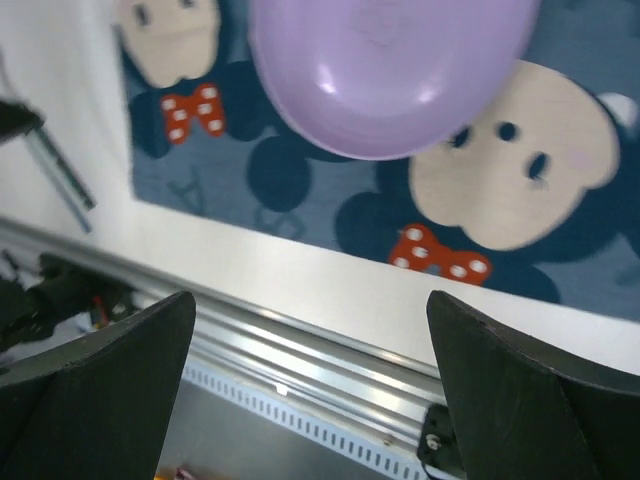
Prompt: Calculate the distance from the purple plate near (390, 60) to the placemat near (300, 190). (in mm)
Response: Somewhere around 135mm.

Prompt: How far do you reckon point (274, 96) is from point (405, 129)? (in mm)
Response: About 109mm apart.

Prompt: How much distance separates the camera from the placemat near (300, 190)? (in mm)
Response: Its depth is about 365mm.

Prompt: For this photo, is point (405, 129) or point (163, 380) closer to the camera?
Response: Should be point (163, 380).

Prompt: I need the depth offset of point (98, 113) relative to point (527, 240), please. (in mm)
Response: Point (98, 113) is farther by 165mm.

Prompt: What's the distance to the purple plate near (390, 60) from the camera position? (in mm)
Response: I'd say 291mm.

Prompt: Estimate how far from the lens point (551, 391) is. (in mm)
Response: 72mm or so.

